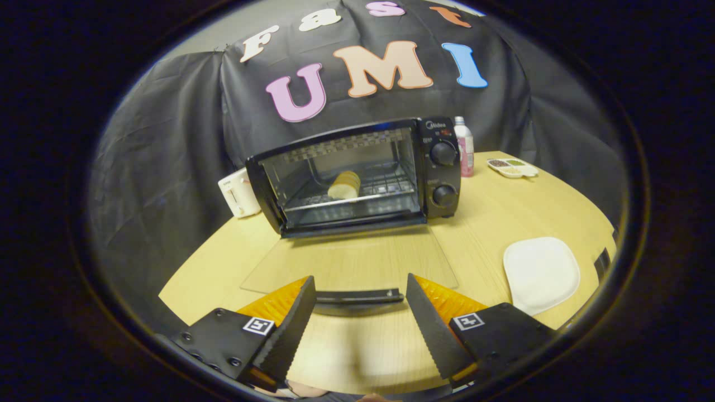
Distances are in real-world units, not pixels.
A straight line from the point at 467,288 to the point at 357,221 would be 21.5 cm long.
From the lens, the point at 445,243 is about 26.3 cm away.
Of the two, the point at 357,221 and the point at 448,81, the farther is the point at 448,81.
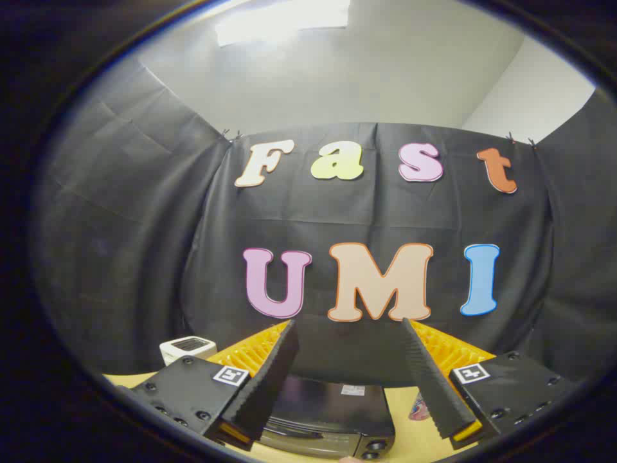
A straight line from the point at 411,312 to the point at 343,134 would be 95.6 cm long.
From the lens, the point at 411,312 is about 55.9 cm away.
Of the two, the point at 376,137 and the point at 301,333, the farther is the point at 376,137.
